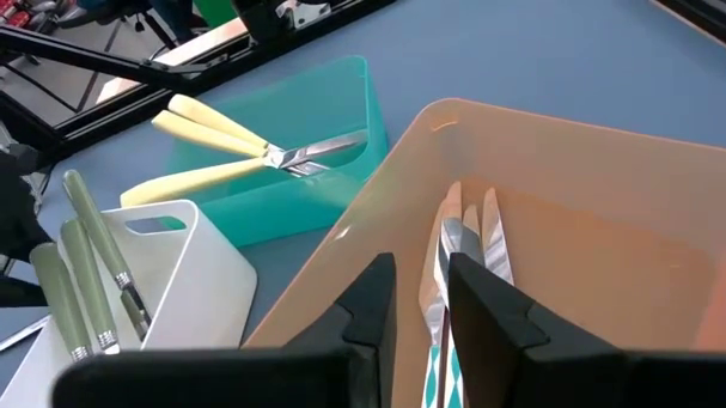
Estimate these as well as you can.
Suppose you stand behind the camera facing the same way. Which shoulder, left or right, is the like pale yellow handle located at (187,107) closer to?
Answer:
left
Someone sharing the camera's viewpoint is told to glance toward the like pale yellow handle. With 12 o'clock straight ahead, should they glance nearer 9 o'clock or 3 o'clock?
Answer:
9 o'clock
